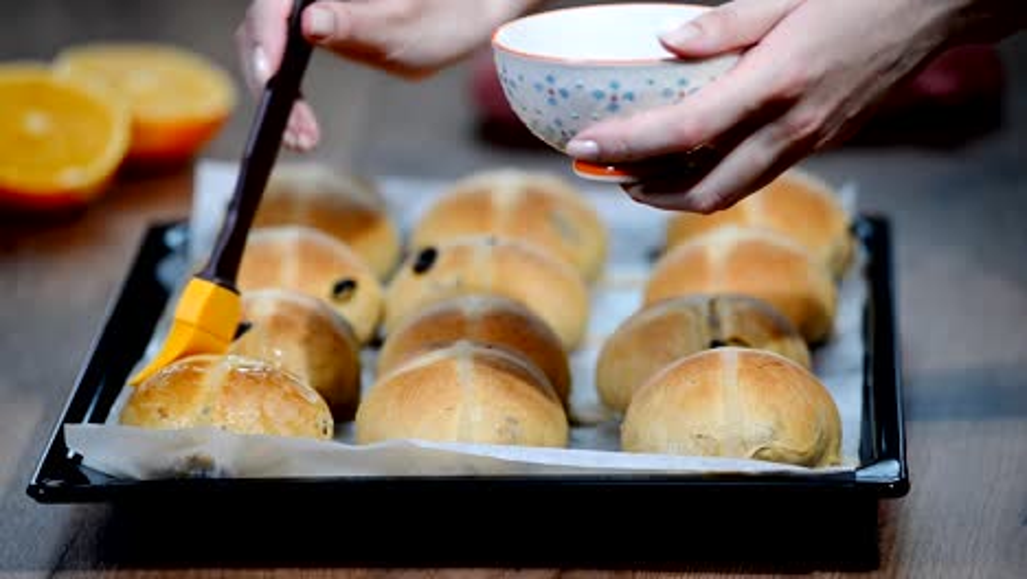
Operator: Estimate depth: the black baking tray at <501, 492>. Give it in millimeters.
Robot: 834 mm
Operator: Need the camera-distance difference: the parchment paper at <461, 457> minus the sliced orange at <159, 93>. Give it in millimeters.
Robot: -440 mm
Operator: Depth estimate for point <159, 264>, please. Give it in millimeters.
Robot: 1085 mm
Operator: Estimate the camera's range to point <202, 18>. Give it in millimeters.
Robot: 1527 mm
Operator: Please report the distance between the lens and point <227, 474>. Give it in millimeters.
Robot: 844 mm
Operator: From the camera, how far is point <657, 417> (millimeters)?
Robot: 875 mm
